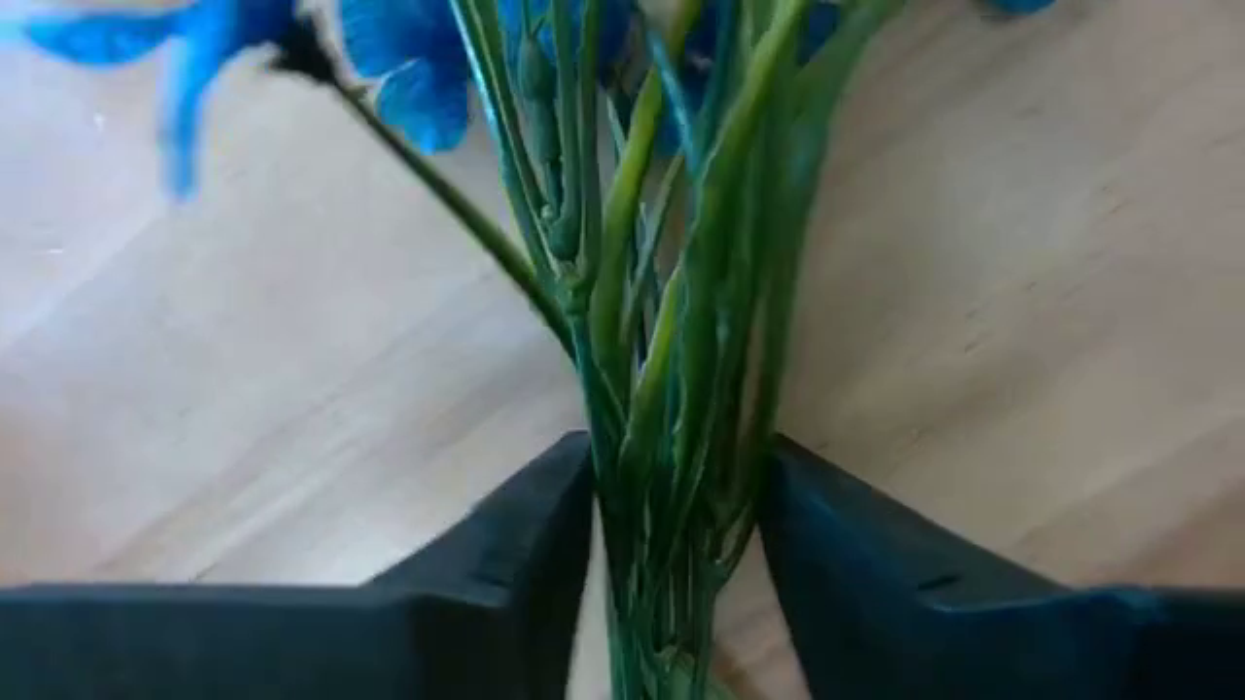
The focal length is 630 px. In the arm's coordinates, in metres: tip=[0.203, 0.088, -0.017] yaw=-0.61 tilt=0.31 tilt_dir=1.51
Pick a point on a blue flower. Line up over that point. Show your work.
Blue flower: at (102, 39)
Going straight down, the gripper lands at: (685, 465)
Gap right in the image: about -0.106 m
Gap up in the image: about 0.077 m
Image right, in the arm's axes = (cos(yaw), sin(yaw)) = (cos(-0.61), sin(-0.61)) = (0.820, -0.573)
Image up, in the arm's axes = (-sin(yaw), cos(yaw)) = (0.573, 0.820)
Move = gap right * image right + gap up * image up = -0.106 * (0.820, -0.573) + 0.077 * (0.573, 0.820) = (-0.043, 0.124) m
New position = tip + move = (0.203, 0.088) + (-0.043, 0.124) = (0.160, 0.212) m
Length of the move = sqrt((-0.043)^2 + 0.124^2) = 0.131 m
Lined up before moving (within 0.02 m)? 0.131 >= 0.02, so no
